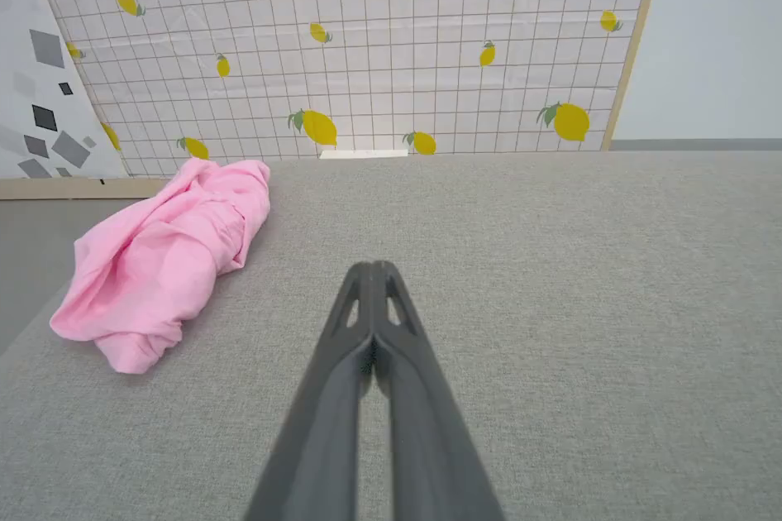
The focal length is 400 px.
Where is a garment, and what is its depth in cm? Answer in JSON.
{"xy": [168, 261], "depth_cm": 27.7}
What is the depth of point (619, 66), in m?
0.832
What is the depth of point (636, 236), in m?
0.318
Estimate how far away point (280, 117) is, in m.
0.975
